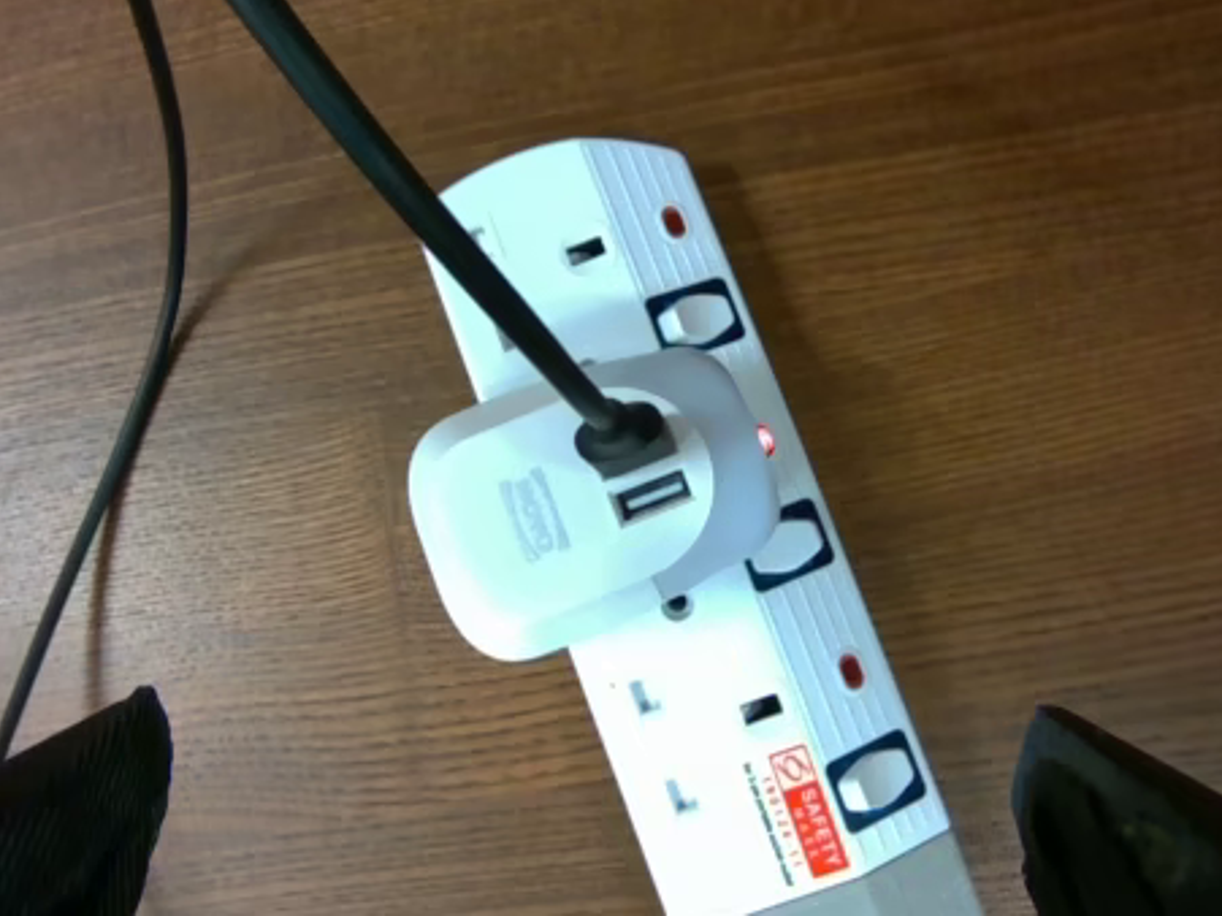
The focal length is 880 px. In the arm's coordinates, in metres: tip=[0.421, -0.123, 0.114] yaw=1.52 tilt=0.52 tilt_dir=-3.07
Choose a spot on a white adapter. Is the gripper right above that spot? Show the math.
White adapter: at (567, 548)
Where the gripper would land: (624, 628)
Offset right in the picture ≈ -0.009 m
Offset up in the picture ≈ 0.019 m
Picture right, in the arm's axes = (cos(yaw), sin(yaw)) = (cos(1.52), sin(1.52)) = (0.051, 0.999)
Picture up, in the arm's axes = (-sin(yaw), cos(yaw)) = (-0.999, 0.051)
Move = offset right × picture right + offset up × picture up = -0.009 × (0.051, 0.999) + 0.019 × (-0.999, 0.051) = (-0.019, -0.008) m
Goal = tip + move = (0.421, -0.123) + (-0.019, -0.008) = (0.402, -0.131) m
Length of the move = √((-0.019)² + (-0.008)²) = 0.021 m
Lined up (within 0.02 m)? 0.021 ≥ 0.02, so no
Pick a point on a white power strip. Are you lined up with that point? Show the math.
White power strip: at (773, 771)
Where the gripper would land: (624, 628)
Offset right in the picture ≈ 0.033 m
Offset up in the picture ≈ -0.029 m
Picture right, in the arm's axes = (cos(yaw), sin(yaw)) = (cos(1.52), sin(1.52)) = (0.051, 0.999)
Picture up, in the arm's axes = (-sin(yaw), cos(yaw)) = (-0.999, 0.051)
Move = offset right × picture right + offset up × picture up = 0.033 × (0.051, 0.999) + (-0.029) × (-0.999, 0.051) = (0.031, 0.031) m
Goal = tip + move = (0.421, -0.123) + (0.031, 0.031) = (0.452, -0.092) m
Length of the move = √(0.031² + 0.031²) = 0.044 m
Lined up (within 0.02 m)? 0.044 ≥ 0.02, so no
